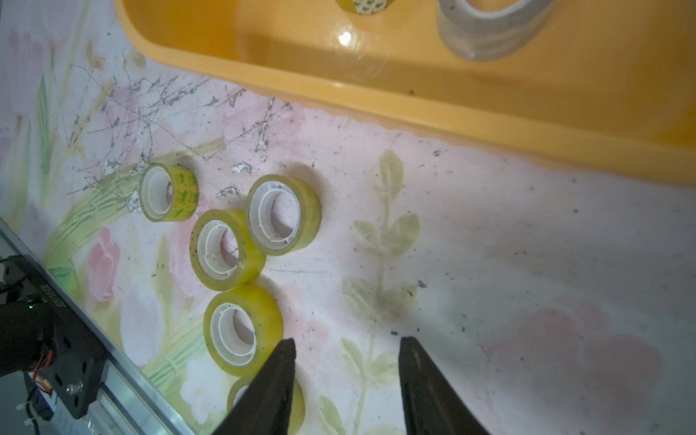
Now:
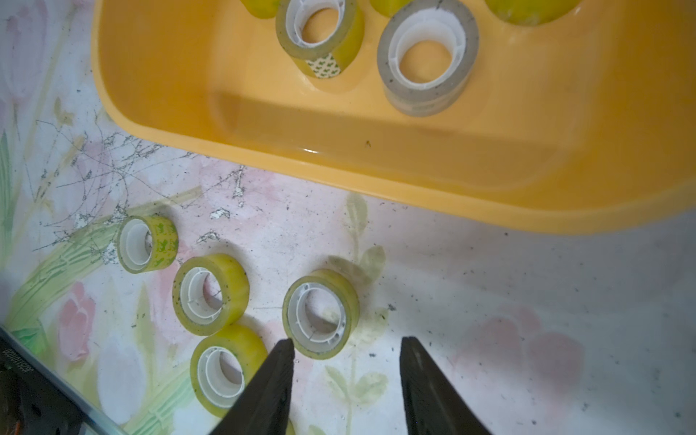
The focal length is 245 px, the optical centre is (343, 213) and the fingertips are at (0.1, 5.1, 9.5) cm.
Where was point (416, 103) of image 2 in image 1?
[480, 38]
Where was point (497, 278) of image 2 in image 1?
[556, 262]
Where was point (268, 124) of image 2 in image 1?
[298, 66]
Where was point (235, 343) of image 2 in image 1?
[249, 303]
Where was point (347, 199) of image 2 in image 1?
[380, 159]
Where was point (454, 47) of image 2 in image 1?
out of view
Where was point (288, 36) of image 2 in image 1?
out of view
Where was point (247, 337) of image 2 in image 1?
[262, 298]
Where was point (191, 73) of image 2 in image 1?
[218, 6]
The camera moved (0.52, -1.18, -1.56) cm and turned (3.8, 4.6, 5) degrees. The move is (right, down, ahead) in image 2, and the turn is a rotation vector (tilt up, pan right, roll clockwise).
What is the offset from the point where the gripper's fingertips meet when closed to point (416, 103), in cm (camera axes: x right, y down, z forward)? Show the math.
Same point in image 1: (480, 38)
Lens distortion: small
Without the rotation = (480, 38) rotated by (-3.8, -4.6, -5) degrees = (436, 58)
Shift in y = 58 - 103 = -45 px
Pixels from centre = 58 - 213 = -155 px
Depth = (focal length · move down - pixels from centre · move ahead) / shift = (245 · (-1.18) - (-155) · (-1.56)) / (-45) = (-289.1 - 241.8) / (-45) = -530.9 / (-45) = 11.8 cm
Right of the camera ≈ 3.5 cm
Down from the camera ≈ -5.0 cm
From the fingertips = (right, down, depth) - fingertips = (3.5, -5.0, 11.8) - (0.1, 5.1, 9.5) = (3.4, -10.1, 2.3) cm
Between the fingers? no
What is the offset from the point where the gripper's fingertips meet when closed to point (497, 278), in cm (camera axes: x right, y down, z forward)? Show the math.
Same point in image 1: (556, 262)
Lens distortion: small
Without the rotation = (556, 262) rotated by (-3.8, -4.6, -5) degrees = (530, 258)
Shift in x = 530 - 497 = 33 px
Pixels from centre = 530 - 343 = 187 px
Depth = (focal length · move right - pixels from centre · move ahead) / shift = (245 · 0.52 - 187 · (-1.56)) / 33 = (127.4 - (-291.72)) / 33 = 419.12 / 33 = 12.7 cm
Right of the camera ≈ 8.0 cm
Down from the camera ≈ 3.1 cm
From the fingertips = (right, down, depth) - fingertips = (8.0, 3.1, 12.7) - (0.1, 5.1, 9.5) = (7.9, -2.0, 3.2) cm
Between the fingers? no
